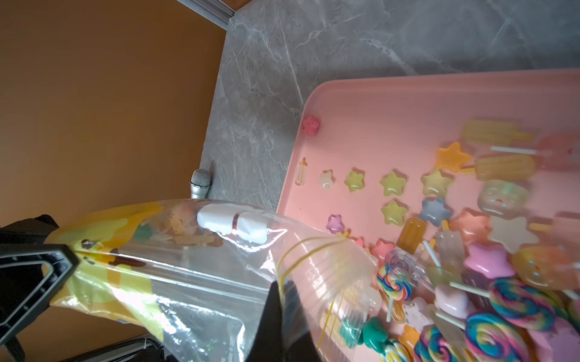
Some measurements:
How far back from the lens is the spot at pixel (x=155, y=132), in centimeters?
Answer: From the lens, the spot at pixel (x=155, y=132) is about 55.1 centimeters away.
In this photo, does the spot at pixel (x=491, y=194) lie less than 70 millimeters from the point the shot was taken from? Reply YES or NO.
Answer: NO.
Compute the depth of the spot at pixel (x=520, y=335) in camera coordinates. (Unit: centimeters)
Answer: Looking through the camera, the spot at pixel (x=520, y=335) is about 11.0 centimeters away.
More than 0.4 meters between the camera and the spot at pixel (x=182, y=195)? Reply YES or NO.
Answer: YES.
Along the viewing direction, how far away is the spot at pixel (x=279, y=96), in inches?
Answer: The distance from the camera to the spot at pixel (x=279, y=96) is 13.5 inches.
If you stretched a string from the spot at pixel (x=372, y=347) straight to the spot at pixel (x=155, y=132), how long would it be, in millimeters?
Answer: The spot at pixel (x=155, y=132) lies at a distance from the spot at pixel (x=372, y=347) of about 620 millimeters.
